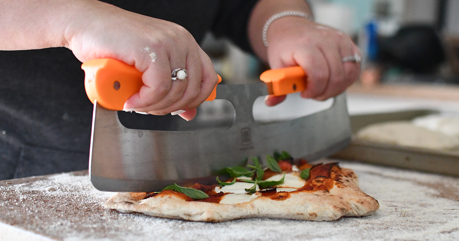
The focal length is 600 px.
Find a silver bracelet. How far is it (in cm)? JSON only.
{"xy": [279, 16], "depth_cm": 86.4}
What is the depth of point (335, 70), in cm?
78.1
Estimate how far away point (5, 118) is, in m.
0.809
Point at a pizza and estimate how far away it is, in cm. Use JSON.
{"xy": [259, 193], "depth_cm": 61.7}
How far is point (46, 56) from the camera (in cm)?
78.9
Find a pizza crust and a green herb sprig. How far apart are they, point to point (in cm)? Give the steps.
Pizza crust: pixel (259, 205), depth ≈ 58.9 cm
Green herb sprig: pixel (187, 191), depth ≈ 61.4 cm
Gap across the image ≈ 7.3 cm
Depth gap = 61.4 - 58.9 = 2.5 cm
Total distance = √(gap across the image² + depth gap²) = √(7.3² + 2.5²) = 7.7 cm
